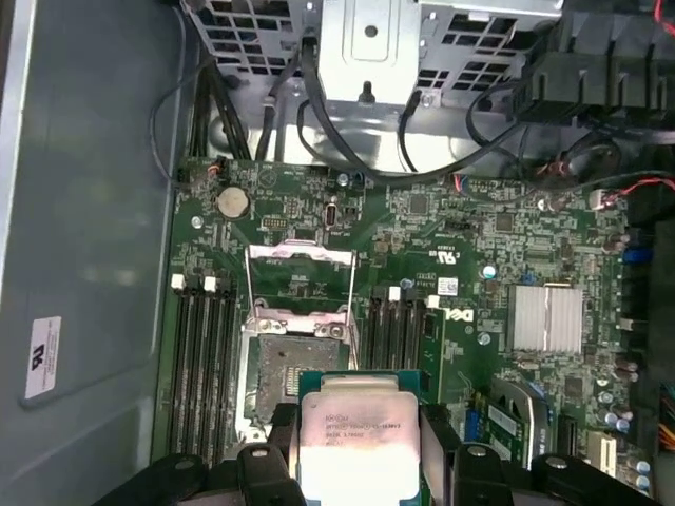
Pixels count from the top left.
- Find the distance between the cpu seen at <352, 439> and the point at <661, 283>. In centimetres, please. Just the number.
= 21.3
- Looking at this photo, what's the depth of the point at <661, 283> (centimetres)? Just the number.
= 24.3
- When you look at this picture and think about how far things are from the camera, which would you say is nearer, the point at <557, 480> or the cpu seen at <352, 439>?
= point at <557, 480>
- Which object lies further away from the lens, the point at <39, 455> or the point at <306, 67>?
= point at <306, 67>
